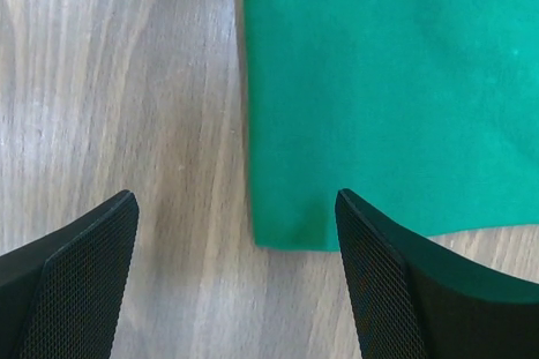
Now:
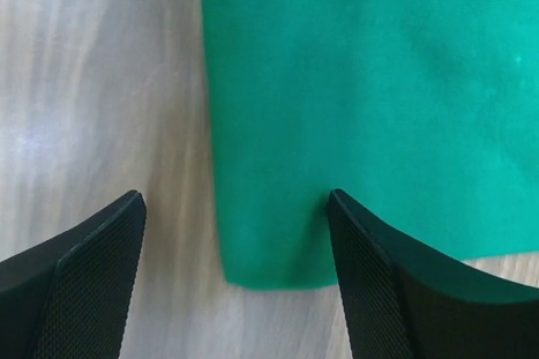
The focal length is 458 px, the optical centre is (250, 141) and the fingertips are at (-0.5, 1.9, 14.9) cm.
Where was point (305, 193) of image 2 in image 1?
[333, 164]
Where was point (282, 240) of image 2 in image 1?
[306, 206]
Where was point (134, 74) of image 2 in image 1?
[179, 54]
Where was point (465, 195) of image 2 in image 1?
[468, 172]
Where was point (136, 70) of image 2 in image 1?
[182, 51]
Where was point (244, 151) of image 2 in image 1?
[276, 125]
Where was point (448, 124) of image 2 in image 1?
[454, 108]
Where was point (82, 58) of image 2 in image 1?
[134, 39]
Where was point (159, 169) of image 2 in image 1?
[198, 140]
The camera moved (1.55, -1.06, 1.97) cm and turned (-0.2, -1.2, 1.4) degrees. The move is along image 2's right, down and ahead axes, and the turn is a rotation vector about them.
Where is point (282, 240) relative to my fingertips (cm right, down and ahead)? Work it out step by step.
Same point in image 1: (306, 206)
Lens distortion: small
Without the rotation = (306, 206) rotated by (0.2, 1.2, -1.4) degrees = (317, 203)
Shift in y = 203 - 240 = -37 px
Pixels from centre = 203 - 141 = 62 px
Depth = (focal length * move down - pixels from centre * move ahead) / shift = (458 * (-1.06) - 62 * 1.97) / (-37) = (-485.48 - 122.14) / (-37) = -607.62 / (-37) = 16.4 cm
Right of the camera = (x - centre x) * depth / focal length = (282 - 250) * 16.4 / 458 = 1.1 cm
Down from the camera = (y - centre y) * depth / focal length = (240 - 141) * 16.4 / 458 = 3.5 cm
From the fingertips = (right, down, depth) - fingertips = (1.1, 3.5, 16.4) - (-0.5, 1.9, 14.9) = (1.6, 1.6, 1.5) cm
If I closed now, would that point be between the fingertips? no
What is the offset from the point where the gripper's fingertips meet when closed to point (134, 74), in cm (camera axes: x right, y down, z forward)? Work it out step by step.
Same point in image 1: (179, 54)
Lens distortion: small
Without the rotation = (179, 54) rotated by (0.2, 1.2, -1.4) degrees = (187, 54)
Shift in x = 187 - 134 = 53 px
Pixels from centre = 187 - 250 = -63 px
Depth = (focal length * move right - pixels from centre * move ahead) / shift = (458 * 1.55 - (-63) * 1.97) / 53 = (709.9 - (-124.11)) / 53 = 834.01 / 53 = 15.7 cm
Right of the camera = (x - centre x) * depth / focal length = (134 - 250) * 15.7 / 458 = -4.0 cm
Down from the camera = (y - centre y) * depth / focal length = (74 - 141) * 15.7 / 458 = -2.3 cm
From the fingertips = (right, down, depth) - fingertips = (-4.0, -2.3, 15.7) - (-0.5, 1.9, 14.9) = (-3.5, -4.2, 0.8) cm
If I closed now, would that point be between the fingertips? no
